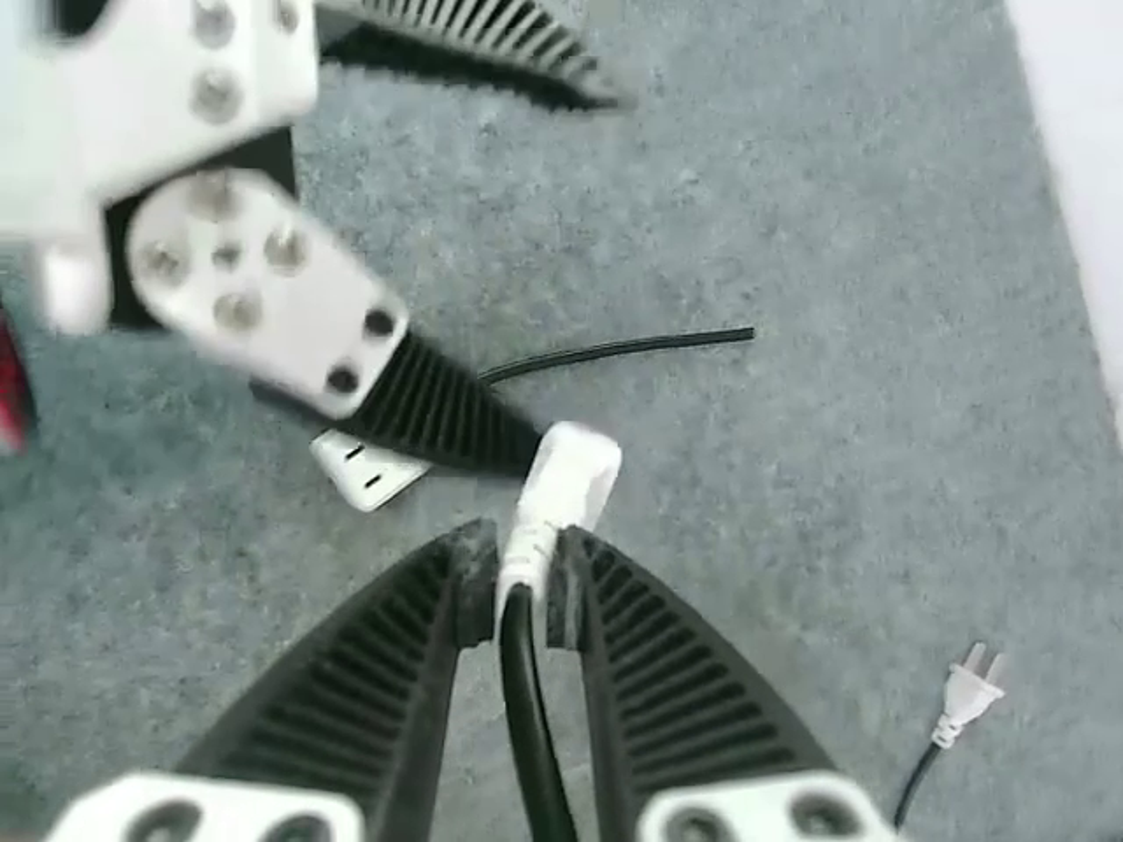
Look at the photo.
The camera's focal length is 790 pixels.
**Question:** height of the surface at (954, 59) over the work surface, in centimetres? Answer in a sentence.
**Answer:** It's 0.0 centimeters up.

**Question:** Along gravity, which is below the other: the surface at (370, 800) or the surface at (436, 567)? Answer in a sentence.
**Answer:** The surface at (436, 567) is lower.

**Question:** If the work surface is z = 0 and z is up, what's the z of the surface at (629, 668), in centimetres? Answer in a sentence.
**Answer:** It's 21.4 centimeters up.

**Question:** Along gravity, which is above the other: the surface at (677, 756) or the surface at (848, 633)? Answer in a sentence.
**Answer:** The surface at (677, 756) is higher.

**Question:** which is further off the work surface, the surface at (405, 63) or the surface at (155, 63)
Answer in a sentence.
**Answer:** It's the surface at (155, 63).

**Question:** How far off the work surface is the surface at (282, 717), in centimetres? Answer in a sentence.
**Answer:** It's 21.2 centimeters up.

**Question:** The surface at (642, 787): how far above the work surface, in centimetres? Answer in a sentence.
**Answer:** It's 23.0 centimeters up.

